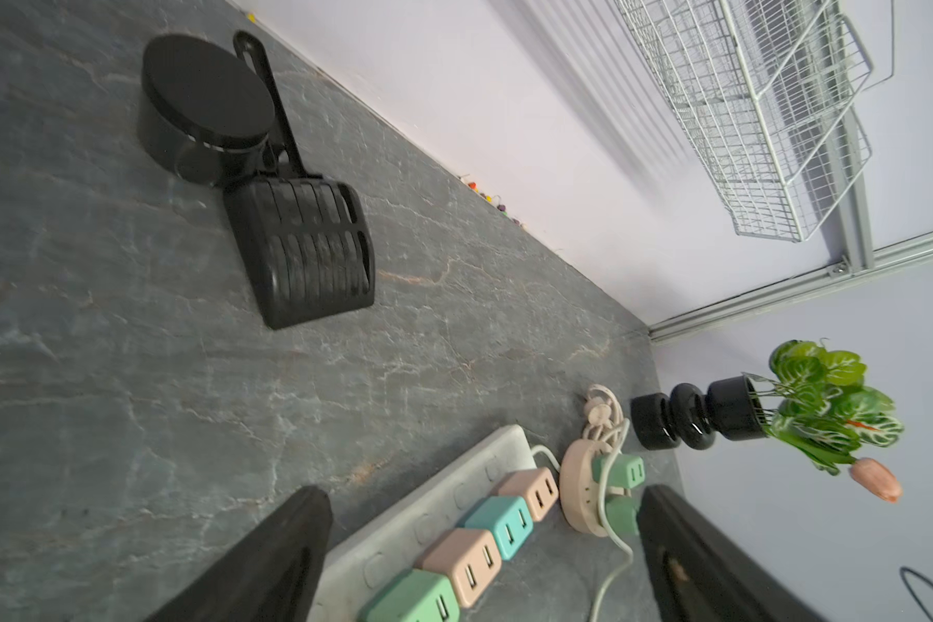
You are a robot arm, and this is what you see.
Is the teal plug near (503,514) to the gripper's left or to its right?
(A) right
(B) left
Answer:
A
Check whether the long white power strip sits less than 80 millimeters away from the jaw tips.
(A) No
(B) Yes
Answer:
A
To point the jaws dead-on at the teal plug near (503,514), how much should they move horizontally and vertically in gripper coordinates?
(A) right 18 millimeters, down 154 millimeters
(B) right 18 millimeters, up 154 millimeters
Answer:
A
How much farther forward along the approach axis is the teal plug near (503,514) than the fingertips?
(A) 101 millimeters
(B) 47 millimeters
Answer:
A
